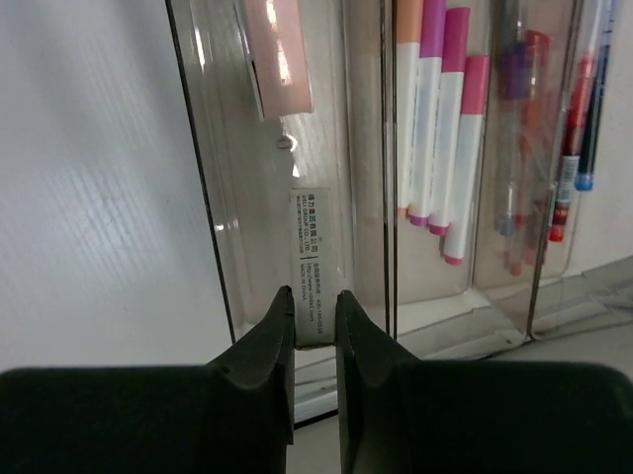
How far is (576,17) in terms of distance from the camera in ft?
0.689

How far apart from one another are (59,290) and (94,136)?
9.1 centimetres

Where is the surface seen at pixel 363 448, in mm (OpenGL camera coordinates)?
(6, -34, -63)

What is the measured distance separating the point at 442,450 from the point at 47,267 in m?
0.242

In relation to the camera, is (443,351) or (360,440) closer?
(360,440)

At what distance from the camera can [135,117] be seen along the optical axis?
194 mm

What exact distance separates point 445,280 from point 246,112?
0.544 ft

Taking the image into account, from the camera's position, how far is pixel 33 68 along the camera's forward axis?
7.01 inches

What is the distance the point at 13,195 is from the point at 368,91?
191 mm

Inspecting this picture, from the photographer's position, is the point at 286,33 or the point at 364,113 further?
the point at 364,113

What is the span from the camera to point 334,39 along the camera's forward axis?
7.74 inches

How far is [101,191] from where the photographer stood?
0.203m

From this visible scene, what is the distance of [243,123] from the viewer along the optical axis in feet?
0.669

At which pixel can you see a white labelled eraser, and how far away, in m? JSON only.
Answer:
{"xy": [313, 252], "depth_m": 0.147}

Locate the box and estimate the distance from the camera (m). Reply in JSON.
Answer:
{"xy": [213, 227], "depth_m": 0.222}

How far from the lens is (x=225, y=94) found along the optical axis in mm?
197

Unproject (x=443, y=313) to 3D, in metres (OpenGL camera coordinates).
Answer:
(0.085, -0.051, -0.274)

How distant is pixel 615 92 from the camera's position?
235 millimetres

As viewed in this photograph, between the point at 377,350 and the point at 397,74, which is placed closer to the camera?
the point at 377,350

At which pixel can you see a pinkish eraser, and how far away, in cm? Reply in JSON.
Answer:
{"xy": [277, 54], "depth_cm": 16.4}
